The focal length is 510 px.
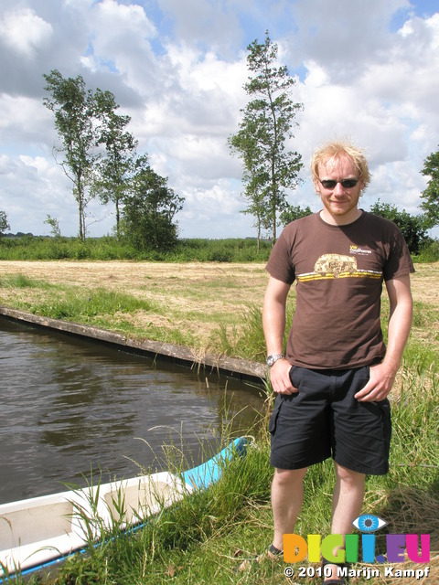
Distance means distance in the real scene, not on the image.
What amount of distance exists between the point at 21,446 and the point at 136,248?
26.3 m

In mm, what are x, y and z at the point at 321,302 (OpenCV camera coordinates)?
(434, 41, 2189)

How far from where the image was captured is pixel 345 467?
7.17 feet

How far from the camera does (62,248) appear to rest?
1152 inches

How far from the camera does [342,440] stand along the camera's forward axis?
217cm

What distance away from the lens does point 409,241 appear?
29891 millimetres

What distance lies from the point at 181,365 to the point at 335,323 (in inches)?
232

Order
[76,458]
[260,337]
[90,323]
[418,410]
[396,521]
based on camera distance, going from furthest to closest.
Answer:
[90,323] → [260,337] → [76,458] → [418,410] → [396,521]

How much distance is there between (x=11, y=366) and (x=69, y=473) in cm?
384

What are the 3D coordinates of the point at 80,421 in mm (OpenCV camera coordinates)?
(-1525, 1415, 5617)

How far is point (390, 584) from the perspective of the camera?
7.30 ft

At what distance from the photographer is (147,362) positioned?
8.22 m

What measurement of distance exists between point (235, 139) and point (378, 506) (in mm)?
27701

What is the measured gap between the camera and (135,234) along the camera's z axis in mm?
30750

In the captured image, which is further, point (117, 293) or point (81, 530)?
point (117, 293)

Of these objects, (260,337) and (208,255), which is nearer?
(260,337)

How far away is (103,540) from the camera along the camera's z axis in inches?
98.5

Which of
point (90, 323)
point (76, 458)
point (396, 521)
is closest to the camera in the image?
point (396, 521)

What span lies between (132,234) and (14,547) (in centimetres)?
2908

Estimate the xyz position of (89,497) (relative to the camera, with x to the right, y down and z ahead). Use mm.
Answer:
(-678, 1068, 2672)

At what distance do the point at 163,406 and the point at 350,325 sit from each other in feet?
14.6

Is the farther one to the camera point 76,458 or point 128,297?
point 128,297

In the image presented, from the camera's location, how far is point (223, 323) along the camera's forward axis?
28.6 feet
